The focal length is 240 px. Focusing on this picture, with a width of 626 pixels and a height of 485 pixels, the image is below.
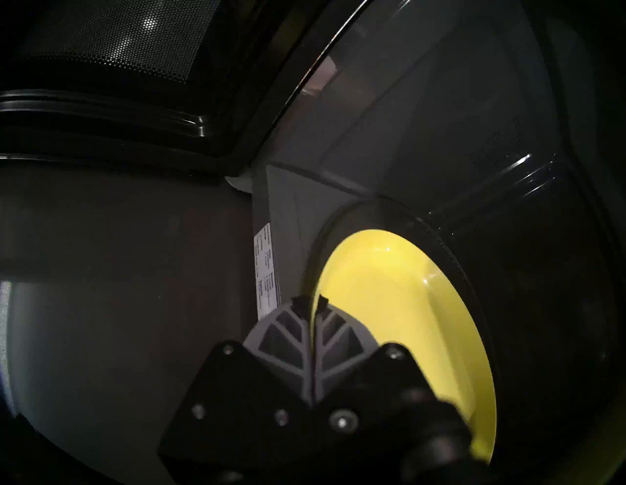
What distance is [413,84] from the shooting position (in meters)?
0.161

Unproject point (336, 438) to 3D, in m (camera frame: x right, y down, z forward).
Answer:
(0.006, 0.044, 0.046)

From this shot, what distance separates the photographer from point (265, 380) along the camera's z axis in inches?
2.51

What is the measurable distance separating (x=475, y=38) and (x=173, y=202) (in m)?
0.257

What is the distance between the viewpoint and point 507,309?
1.011ft

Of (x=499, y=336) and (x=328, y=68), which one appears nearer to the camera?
(x=328, y=68)

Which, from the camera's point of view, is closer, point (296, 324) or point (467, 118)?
point (296, 324)

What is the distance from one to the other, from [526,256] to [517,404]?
0.217 meters

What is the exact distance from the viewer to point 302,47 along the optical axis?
0.128 metres

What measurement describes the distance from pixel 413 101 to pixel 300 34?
0.336 ft

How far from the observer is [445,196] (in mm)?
321

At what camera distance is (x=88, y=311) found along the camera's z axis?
12.2cm

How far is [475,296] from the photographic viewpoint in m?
0.337

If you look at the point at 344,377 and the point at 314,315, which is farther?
the point at 314,315

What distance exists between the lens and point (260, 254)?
7.42 inches

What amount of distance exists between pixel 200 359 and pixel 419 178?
0.930 ft

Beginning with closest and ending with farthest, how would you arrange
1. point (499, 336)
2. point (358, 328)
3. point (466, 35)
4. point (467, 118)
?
point (358, 328) → point (466, 35) → point (467, 118) → point (499, 336)

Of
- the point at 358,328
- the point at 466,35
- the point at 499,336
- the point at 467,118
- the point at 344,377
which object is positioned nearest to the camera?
the point at 344,377

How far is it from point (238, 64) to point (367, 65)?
8.3 centimetres

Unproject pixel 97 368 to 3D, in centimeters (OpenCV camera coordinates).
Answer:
(-12.4, 7.7, 11.1)

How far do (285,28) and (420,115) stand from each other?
131 millimetres

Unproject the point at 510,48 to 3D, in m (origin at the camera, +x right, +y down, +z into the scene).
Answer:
(0.149, -0.140, 0.130)

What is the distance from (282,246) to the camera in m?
0.178
